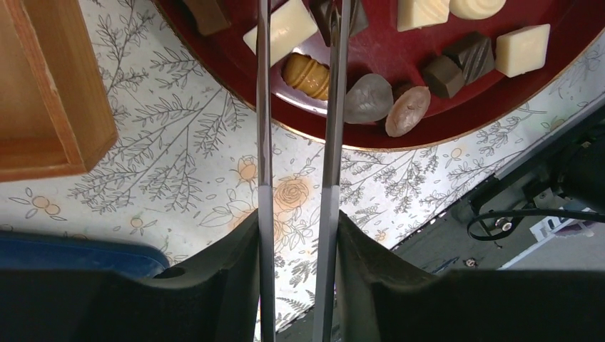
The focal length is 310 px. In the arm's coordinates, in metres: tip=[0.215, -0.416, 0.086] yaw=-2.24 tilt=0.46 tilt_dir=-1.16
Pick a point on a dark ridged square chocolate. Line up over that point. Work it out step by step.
Dark ridged square chocolate: pixel (469, 51)
Where the gripper would land: (299, 213)
Gap right in the picture ≈ 0.123 m
Gap up in the picture ≈ 0.068 m
Picture right, in the arm's axes = (cos(yaw), sin(yaw)) = (cos(-2.24), sin(-2.24)) = (-0.620, -0.784)
Picture up, in the arm's axes = (-sin(yaw), cos(yaw)) = (0.784, -0.620)
Move = gap right · picture right + gap up · picture up = 0.123 · (-0.620, -0.784) + 0.068 · (0.784, -0.620) = (-0.023, -0.139) m
Goal = tip + move = (0.215, -0.416) + (-0.023, -0.139) = (0.192, -0.555) m
Length of the move = √((-0.023)² + (-0.139)²) = 0.141 m
Already lined up (within 0.02 m)? 0.141 ≥ 0.02, so no
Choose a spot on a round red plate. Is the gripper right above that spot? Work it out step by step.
Round red plate: pixel (389, 53)
Where the gripper would land: (299, 213)
Gap right in the picture ≈ 0.075 m
Gap up in the picture ≈ 0.065 m
Picture right, in the arm's axes = (cos(yaw), sin(yaw)) = (cos(-2.24), sin(-2.24)) = (-0.620, -0.784)
Picture up, in the arm's axes = (-sin(yaw), cos(yaw)) = (0.784, -0.620)
Move = gap right · picture right + gap up · picture up = 0.075 · (-0.620, -0.784) + 0.065 · (0.784, -0.620) = (0.004, -0.099) m
Goal = tip + move = (0.215, -0.416) + (0.004, -0.099) = (0.219, -0.515) m
Length of the move = √(0.004² + (-0.099)²) = 0.099 m
Lined up (within 0.02 m)? 0.099 ≥ 0.02, so no
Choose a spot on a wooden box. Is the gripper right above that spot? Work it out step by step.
Wooden box: pixel (57, 125)
Where the gripper would land: (299, 213)
Gap right in the picture ≈ -0.104 m
Gap up in the picture ≈ 0.043 m
Picture right, in the arm's axes = (cos(yaw), sin(yaw)) = (cos(-2.24), sin(-2.24)) = (-0.620, -0.784)
Picture up, in the arm's axes = (-sin(yaw), cos(yaw)) = (0.784, -0.620)
Move = gap right · picture right + gap up · picture up = -0.104 · (-0.620, -0.784) + 0.043 · (0.784, -0.620) = (0.098, 0.055) m
Goal = tip + move = (0.215, -0.416) + (0.098, 0.055) = (0.313, -0.361) m
Length of the move = √(0.098² + 0.055²) = 0.112 m
Lined up (within 0.02 m)? 0.112 ≥ 0.02, so no
